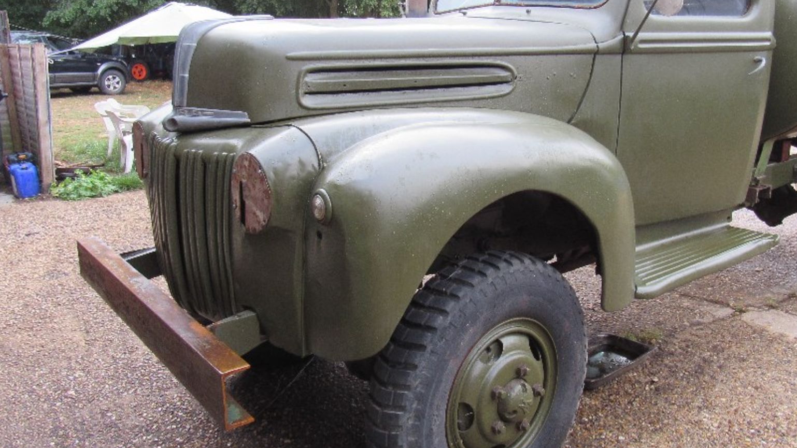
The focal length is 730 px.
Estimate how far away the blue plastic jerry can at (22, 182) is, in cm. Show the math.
Opposite edges: (24, 161), (24, 198)
Physical size ≈ 33.7 cm
Size in pixels = 198 − 161 = 37 px
Distance = focal length × physical size / size in pixels = 730 × 33.7 / 37 = 664.9 cm
